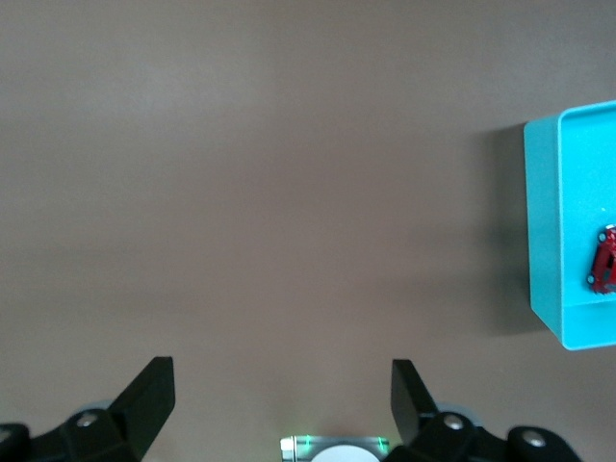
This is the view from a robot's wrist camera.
**Question:** Estimate, in the real 3D scene, the distance from the blue box at column 553, row 241 to the spot at column 239, row 443.
a) 34.4 cm b) 63.3 cm
**Answer:** b) 63.3 cm

**Question:** What is the depth value of the spot at column 286, row 85?
a) 53.5 cm b) 83.2 cm
**Answer:** a) 53.5 cm

**Question:** how far is the spot at column 401, row 141 from the spot at column 286, row 85 in real life
a) 18.7 cm b) 13.1 cm
**Answer:** a) 18.7 cm

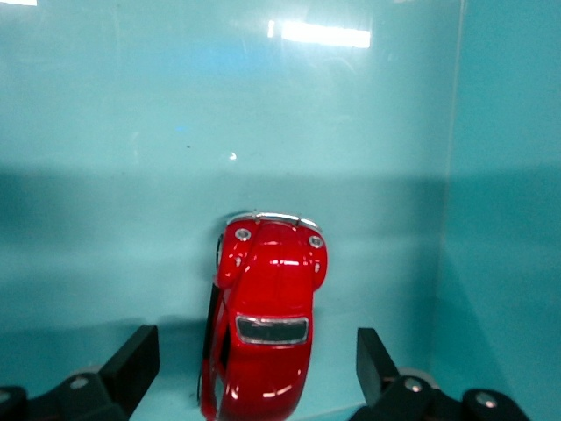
**Question:** Estimate, in the real 3D scene, the distance from the blue box at column 105, row 132 to the spot at column 446, row 400.
a) 15.1 cm b) 26.6 cm
**Answer:** a) 15.1 cm

**Question:** What is the depth value of the blue box at column 105, row 132?
a) 21.8 cm b) 7.8 cm c) 4.6 cm d) 13.0 cm
**Answer:** d) 13.0 cm

**Question:** how far is the spot at column 440, row 203 from the red beetle toy at column 267, row 316 in real life
a) 2.3 cm b) 5.0 cm c) 11.0 cm d) 1.1 cm
**Answer:** c) 11.0 cm

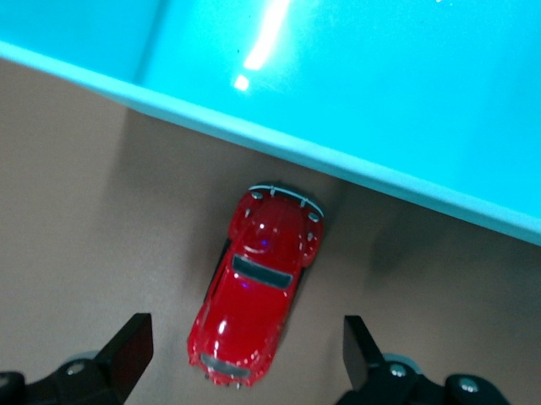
**Question:** Estimate, in the real 3D scene, the distance from the toy at column 258, row 308 to the box wall at column 338, row 76.
a) 13.3 cm b) 7.3 cm
**Answer:** a) 13.3 cm

**Question:** What is the depth value of the toy at column 258, row 308?
a) 5.6 cm b) 15.8 cm c) 11.2 cm d) 7.9 cm
**Answer:** b) 15.8 cm

**Question:** how far is the spot at column 174, row 239 from the spot at column 25, row 248 in real life
a) 8.5 cm b) 4.5 cm
**Answer:** a) 8.5 cm

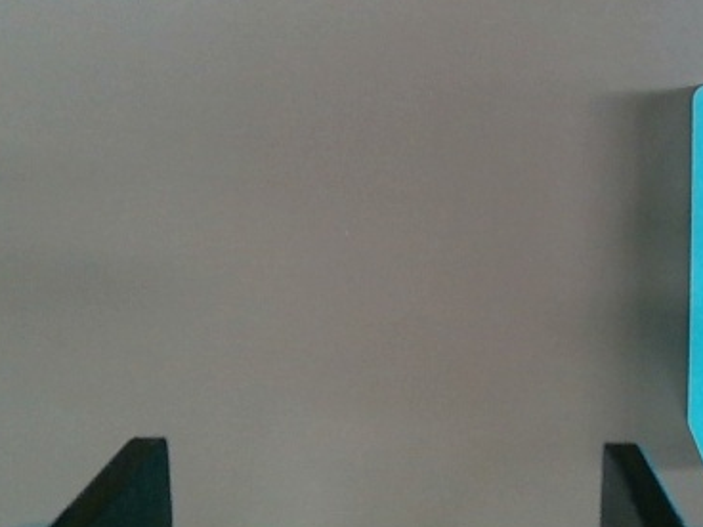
**Question:** Estimate, in the real 3D scene, the distance from the spot at column 596, row 58 to the spot at column 486, row 94.
a) 16.2 cm b) 9.0 cm
**Answer:** b) 9.0 cm

**Question:** What is the depth value of the spot at column 482, row 180?
a) 39.1 cm b) 58.4 cm
**Answer:** b) 58.4 cm

**Question:** how far is the spot at column 339, row 92 from the spot at column 617, row 201 in real life
a) 24.0 cm b) 40.6 cm c) 68.7 cm d) 116.2 cm
**Answer:** a) 24.0 cm

